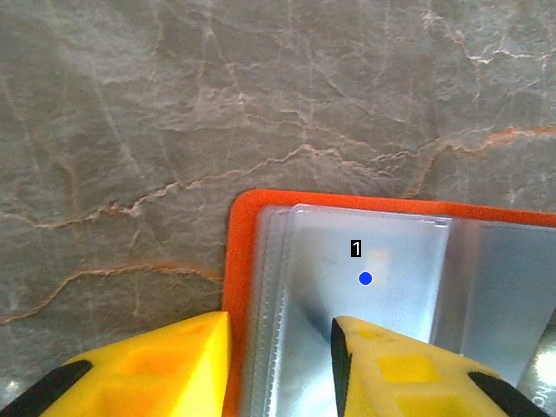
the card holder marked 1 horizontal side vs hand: Right.
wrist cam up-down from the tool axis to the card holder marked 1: Up 0.009m.
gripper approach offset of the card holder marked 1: 0.014m.
